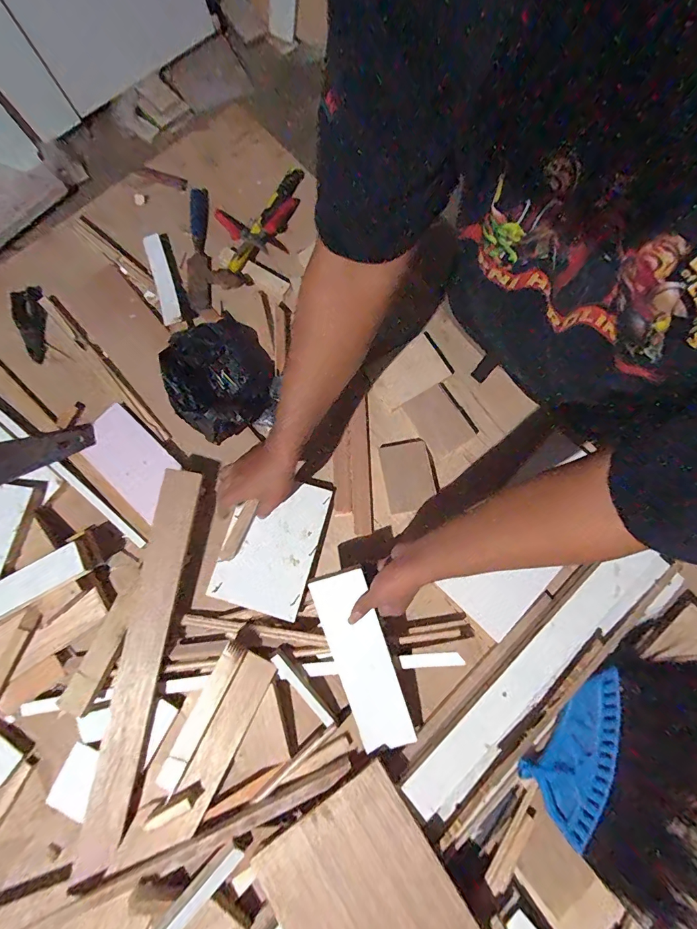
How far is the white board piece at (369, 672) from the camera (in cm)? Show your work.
Edge pixels: (334, 574), (391, 748)
Actual span ≈ 26.5 cm
Span in pixels = √((391 − 334)² + (748 − 574)²) = 183 px
Focal length ≈ 400 px
Depth = focal length × actual span / span in pixels = 400 × 26.5 / 183 = 57.9 cm
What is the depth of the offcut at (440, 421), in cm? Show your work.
Edge pixels: (421, 393), (459, 447)
Actual span ≈ 11.7 cm
Span in pixels = √((459 − 421)² + (447 − 393)²) = 66 px
Depth = focal length × actual span / span in pixels = 400 × 11.7 / 66 = 70.9 cm
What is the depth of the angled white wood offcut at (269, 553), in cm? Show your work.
Edge pixels: (305, 483), (263, 614)
Actual span ≈ 22.3 cm
Span in pixels = √((305 − 263)² + (614 − 483)²) = 138 px
Depth = focal length × actual span / span in pixels = 400 × 22.3 / 138 = 64.6 cm
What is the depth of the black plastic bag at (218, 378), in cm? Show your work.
Edge pixels: (181, 330), (238, 435)
Actual span ≈ 20.1 cm
Span in pixels = √((238 − 181)² + (435 − 330)²) = 119 px
Depth = focal length × actual span / span in pixels = 400 × 20.1 / 119 = 67.6 cm
